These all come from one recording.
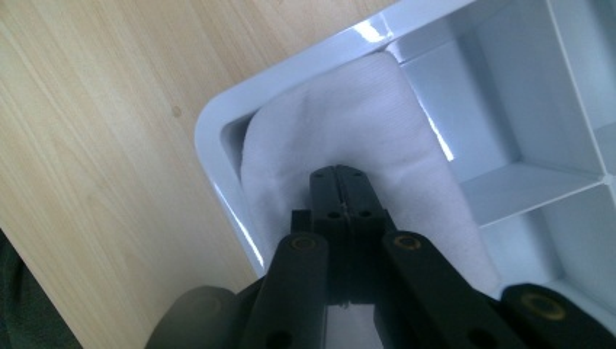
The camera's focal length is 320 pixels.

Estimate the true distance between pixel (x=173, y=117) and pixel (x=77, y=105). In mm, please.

~61 mm

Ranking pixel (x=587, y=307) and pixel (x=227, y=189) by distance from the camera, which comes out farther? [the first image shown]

pixel (x=587, y=307)

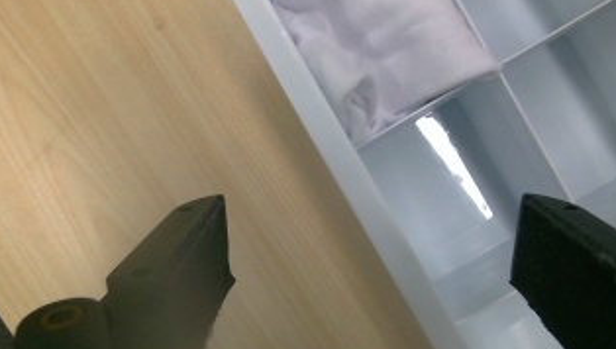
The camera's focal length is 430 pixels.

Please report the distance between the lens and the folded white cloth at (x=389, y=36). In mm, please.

~152 mm

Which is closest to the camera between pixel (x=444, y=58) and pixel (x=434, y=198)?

pixel (x=444, y=58)

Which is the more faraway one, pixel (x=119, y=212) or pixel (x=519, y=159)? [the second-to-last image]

pixel (x=119, y=212)

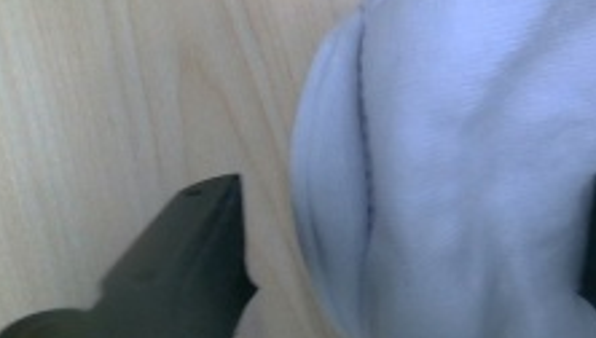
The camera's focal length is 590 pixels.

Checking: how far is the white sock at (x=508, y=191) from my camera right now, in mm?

~89 mm

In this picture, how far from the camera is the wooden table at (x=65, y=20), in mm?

~142 mm

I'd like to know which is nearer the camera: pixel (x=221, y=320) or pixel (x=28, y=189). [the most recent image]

pixel (x=221, y=320)

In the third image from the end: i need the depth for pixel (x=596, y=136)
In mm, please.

~152 mm

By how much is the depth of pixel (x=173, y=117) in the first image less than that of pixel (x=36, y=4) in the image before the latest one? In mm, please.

36 mm

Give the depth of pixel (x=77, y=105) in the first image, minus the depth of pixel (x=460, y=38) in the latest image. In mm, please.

106 mm

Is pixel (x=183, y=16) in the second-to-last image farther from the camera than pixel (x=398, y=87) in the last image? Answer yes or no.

yes

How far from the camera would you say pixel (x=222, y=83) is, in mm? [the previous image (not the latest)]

~212 mm

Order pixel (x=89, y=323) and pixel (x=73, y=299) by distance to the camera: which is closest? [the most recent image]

pixel (x=89, y=323)

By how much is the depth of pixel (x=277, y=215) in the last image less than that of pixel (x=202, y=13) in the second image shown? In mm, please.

78 mm

